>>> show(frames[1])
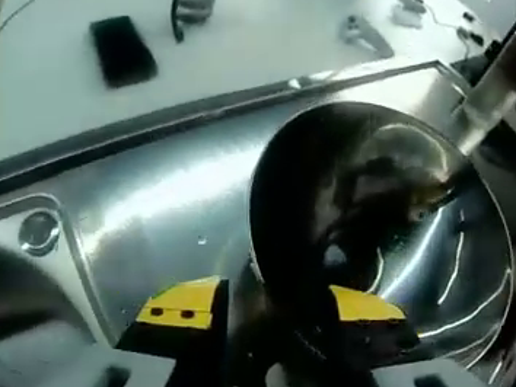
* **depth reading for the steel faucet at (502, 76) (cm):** 36.0
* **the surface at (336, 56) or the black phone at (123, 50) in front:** black phone at (123, 50)
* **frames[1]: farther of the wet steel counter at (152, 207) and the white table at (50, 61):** white table
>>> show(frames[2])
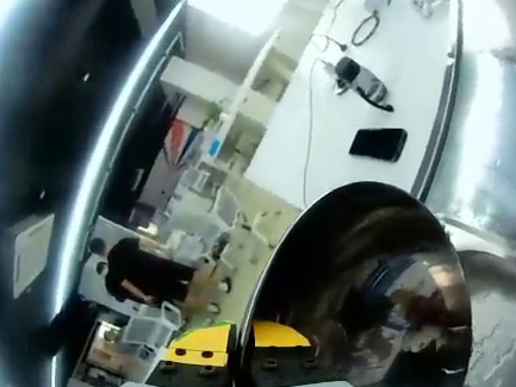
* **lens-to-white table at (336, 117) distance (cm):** 74.2
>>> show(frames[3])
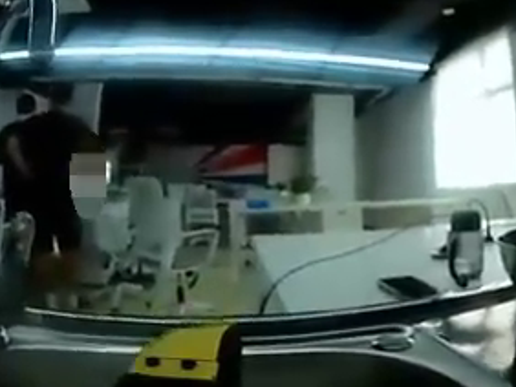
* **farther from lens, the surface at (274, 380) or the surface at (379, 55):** surface at (379, 55)
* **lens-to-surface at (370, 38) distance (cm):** 406.4
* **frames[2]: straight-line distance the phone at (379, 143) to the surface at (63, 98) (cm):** 301.8
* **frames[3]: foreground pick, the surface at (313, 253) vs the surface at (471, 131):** surface at (313, 253)
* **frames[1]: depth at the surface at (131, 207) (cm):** 23.4
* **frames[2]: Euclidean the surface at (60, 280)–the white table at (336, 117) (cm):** 452.4
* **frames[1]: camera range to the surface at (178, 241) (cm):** 23.0
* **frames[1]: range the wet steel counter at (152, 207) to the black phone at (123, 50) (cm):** 27.2
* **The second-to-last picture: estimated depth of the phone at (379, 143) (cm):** 50.4
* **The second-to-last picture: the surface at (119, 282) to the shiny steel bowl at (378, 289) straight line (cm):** 290.0
